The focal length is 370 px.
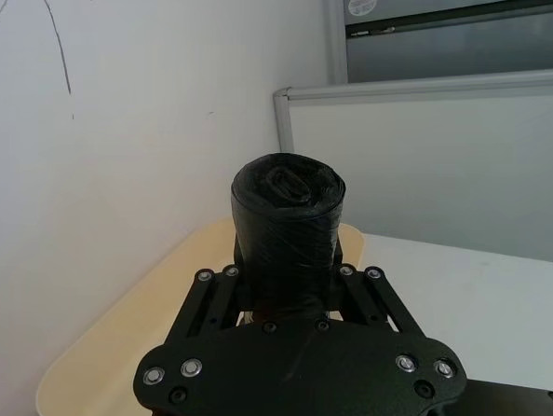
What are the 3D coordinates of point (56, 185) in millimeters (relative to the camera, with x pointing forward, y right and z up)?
(351, -213, 22)

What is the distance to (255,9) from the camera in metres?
0.602

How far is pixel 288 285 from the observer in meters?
0.146

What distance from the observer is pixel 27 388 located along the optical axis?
0.362 m

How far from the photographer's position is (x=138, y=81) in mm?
415

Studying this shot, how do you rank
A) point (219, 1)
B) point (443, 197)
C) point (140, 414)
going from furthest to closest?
point (443, 197), point (219, 1), point (140, 414)

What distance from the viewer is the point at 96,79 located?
1.209 ft

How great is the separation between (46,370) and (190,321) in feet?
1.137

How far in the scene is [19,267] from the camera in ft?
1.095

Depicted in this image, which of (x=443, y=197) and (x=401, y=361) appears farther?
(x=443, y=197)

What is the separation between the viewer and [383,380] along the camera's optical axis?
9.8 centimetres

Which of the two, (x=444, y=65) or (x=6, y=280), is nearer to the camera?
(x=6, y=280)

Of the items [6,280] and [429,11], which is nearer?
[6,280]

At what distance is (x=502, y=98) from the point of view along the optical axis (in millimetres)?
575

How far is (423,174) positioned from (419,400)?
639 mm

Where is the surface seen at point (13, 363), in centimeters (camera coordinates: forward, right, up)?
(34.8, -25.4, -15.0)

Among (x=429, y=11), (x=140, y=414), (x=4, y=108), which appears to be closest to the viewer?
(x=4, y=108)

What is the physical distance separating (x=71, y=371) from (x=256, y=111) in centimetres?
47.3

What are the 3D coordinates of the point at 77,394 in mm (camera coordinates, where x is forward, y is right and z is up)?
(389, -214, -200)

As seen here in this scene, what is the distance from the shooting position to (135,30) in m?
0.400

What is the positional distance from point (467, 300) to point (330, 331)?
466mm

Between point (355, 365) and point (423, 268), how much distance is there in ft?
1.690

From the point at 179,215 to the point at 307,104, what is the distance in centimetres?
34.9
